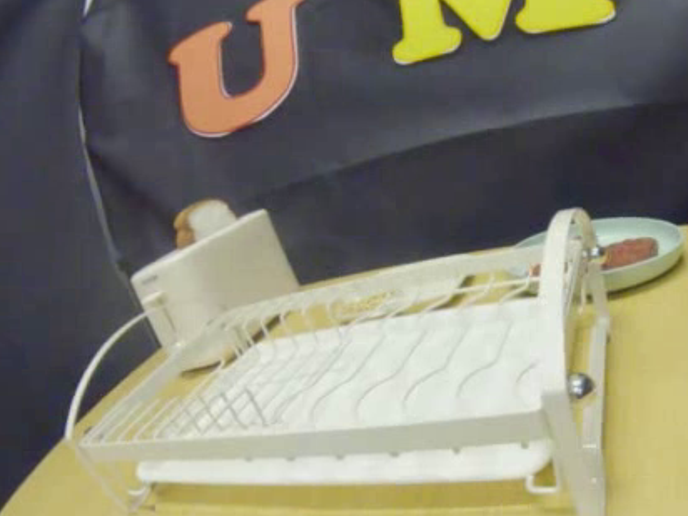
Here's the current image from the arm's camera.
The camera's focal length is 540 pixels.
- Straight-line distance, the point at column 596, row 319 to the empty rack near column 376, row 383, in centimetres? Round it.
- Around 18 cm, point to point.
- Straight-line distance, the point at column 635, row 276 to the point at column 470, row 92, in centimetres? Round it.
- Around 47 cm, point to point.
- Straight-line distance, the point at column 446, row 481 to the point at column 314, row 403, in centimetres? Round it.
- Around 17 cm, point to point.
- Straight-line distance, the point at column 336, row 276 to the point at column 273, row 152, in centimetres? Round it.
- Around 29 cm, point to point.
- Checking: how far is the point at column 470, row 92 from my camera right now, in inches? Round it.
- It's roughly 31 in from the lens.
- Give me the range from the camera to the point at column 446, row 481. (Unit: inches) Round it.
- Roughly 11 in.
